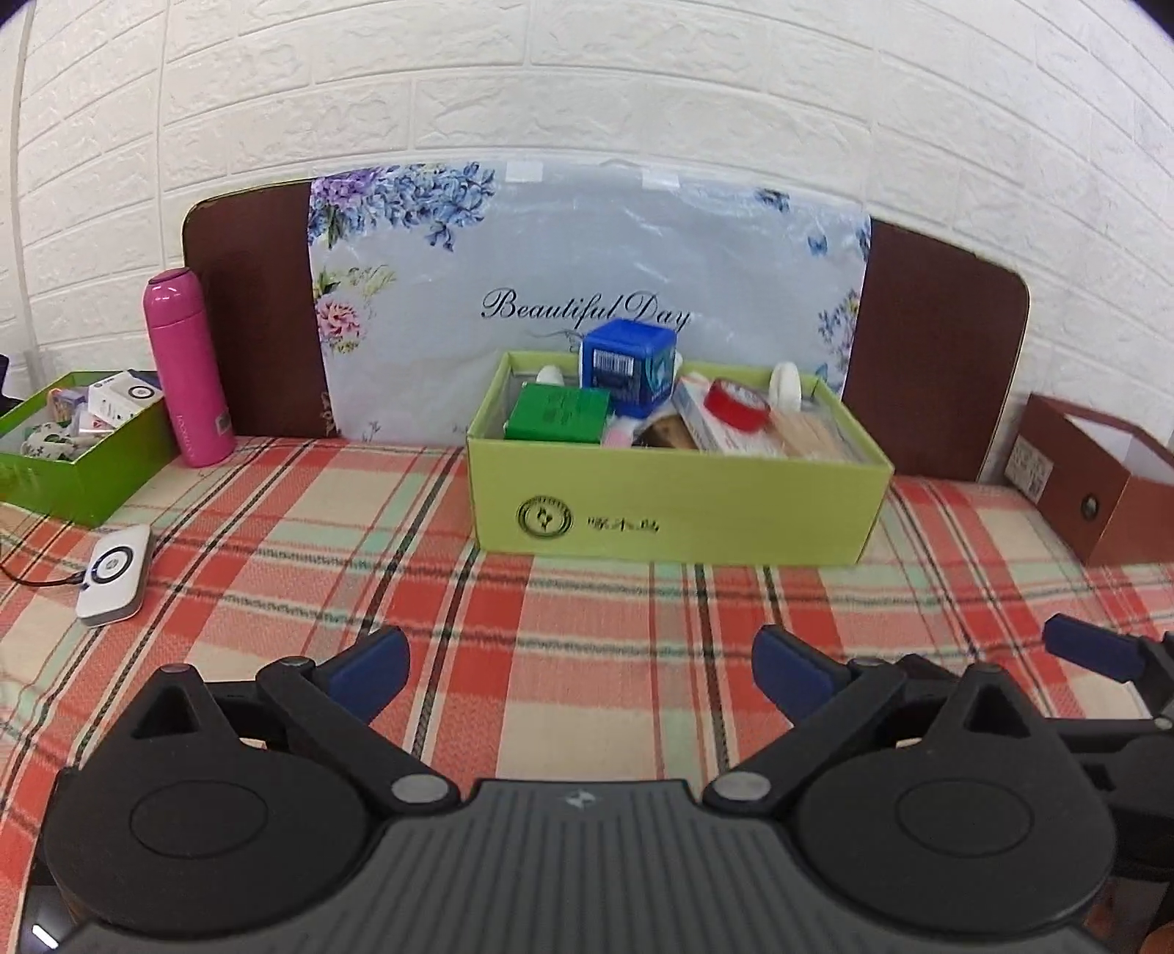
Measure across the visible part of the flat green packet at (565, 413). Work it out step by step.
True size: about 6.1 cm
Edges: (512, 410), (606, 416)
Size in pixels = sqrt((606 - 512)^2 + (416 - 410)^2) = 94 px
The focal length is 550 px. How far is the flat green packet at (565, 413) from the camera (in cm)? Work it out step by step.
Depth = focal length * true size / size in pixels = 550 * 6.1 / 94 = 35.7 cm
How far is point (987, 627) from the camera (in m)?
0.319
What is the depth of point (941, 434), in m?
0.474
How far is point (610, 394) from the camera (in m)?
0.375
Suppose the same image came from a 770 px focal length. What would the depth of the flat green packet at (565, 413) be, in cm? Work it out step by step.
Depth = focal length * true size / size in pixels = 770 * 6.1 / 94 = 50.0 cm
